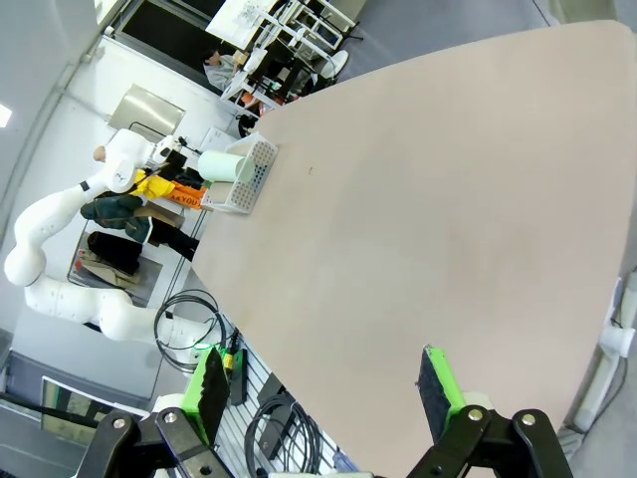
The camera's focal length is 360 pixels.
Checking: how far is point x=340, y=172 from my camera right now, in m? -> That's 0.621 m.
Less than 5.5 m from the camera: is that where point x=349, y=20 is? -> Yes
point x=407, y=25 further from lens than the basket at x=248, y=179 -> Yes
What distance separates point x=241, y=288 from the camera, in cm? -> Its depth is about 77.0 cm.
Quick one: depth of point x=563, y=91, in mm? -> The depth is 311 mm.
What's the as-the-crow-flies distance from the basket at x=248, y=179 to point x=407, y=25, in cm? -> Close to 245.9 cm.
